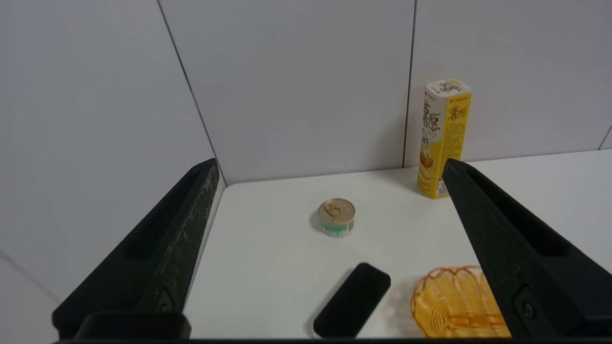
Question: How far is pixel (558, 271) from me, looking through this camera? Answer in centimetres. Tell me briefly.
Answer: Pixel (558, 271) lies at roughly 7.0 centimetres from the camera.

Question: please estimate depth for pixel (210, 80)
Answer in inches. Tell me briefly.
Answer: The distance from the camera to pixel (210, 80) is 22.0 inches.

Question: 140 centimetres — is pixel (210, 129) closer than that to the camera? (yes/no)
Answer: yes

